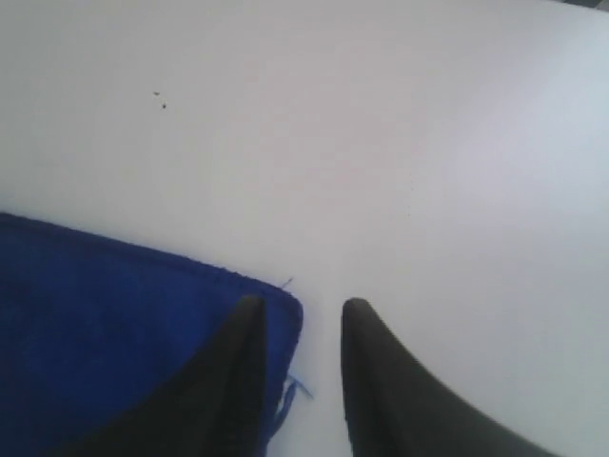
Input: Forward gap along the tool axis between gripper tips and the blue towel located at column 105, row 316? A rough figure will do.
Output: 0.04 m
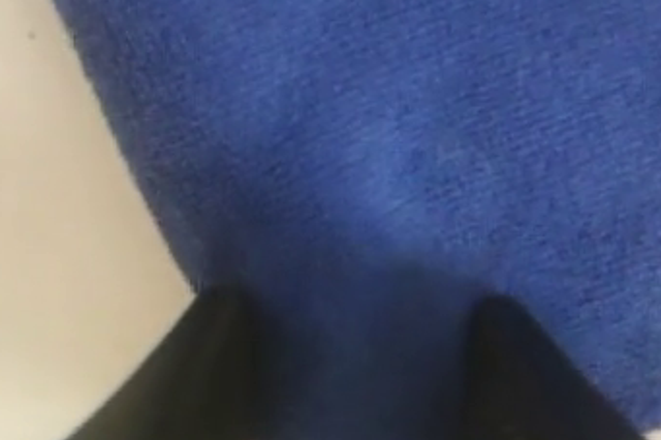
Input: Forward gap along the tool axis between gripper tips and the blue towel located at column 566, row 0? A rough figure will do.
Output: 0.01 m
